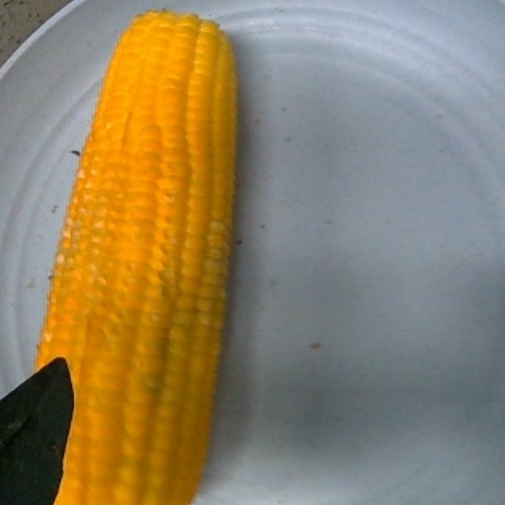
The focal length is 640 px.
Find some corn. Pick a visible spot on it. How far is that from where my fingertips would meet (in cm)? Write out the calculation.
Where the fingertips would meet: pixel (322, 375), depth ~ 10.0 cm
Corn: pixel (140, 267), depth ~ 17.3 cm
Forward = object depth - fingertip depth = 17.3 - 10.0 = 7.3 cm
Right of the fingertips ~ -4.3 cm
Down from the fingertips ~ -1.3 cm
Distance = sqrt(forward**2 + right**2 + down**2) = sqrt(7.3**2 + (-4.3)**2 + (-1.3)**2) = 8.6 cm
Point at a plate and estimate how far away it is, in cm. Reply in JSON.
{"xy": [452, 248], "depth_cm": 20.1}
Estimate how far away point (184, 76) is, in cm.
19.1
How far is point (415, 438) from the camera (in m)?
0.191
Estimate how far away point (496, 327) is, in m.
0.193
